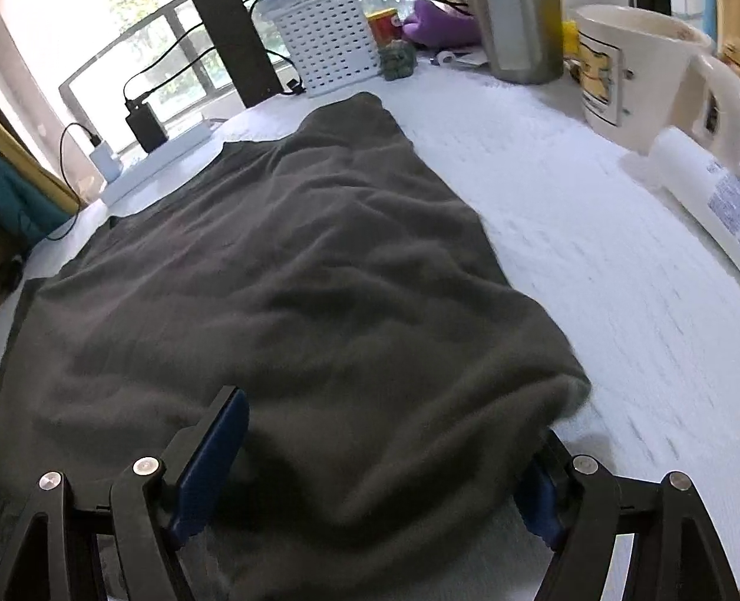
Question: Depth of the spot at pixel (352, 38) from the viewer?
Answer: 31.5 cm

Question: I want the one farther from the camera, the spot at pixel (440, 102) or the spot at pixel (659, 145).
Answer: The spot at pixel (440, 102)

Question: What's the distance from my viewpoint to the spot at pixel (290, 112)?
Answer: 36.2 cm

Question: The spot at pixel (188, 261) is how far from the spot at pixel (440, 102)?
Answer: 22.6 cm

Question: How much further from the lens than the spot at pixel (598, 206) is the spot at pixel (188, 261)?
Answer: 5.4 cm

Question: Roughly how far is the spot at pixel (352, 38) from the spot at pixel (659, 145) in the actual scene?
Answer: 32.2 cm

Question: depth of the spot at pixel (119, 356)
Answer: 17.0 cm

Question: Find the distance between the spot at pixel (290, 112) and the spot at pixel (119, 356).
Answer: 31.4 cm

